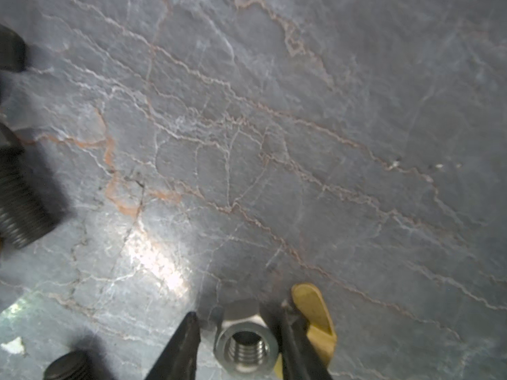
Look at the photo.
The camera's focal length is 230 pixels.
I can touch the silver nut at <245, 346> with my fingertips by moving zero millimetres to the right, six millimetres down and two millimetres back.
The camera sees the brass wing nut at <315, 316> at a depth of ninety millimetres.
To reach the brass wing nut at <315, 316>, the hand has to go right.
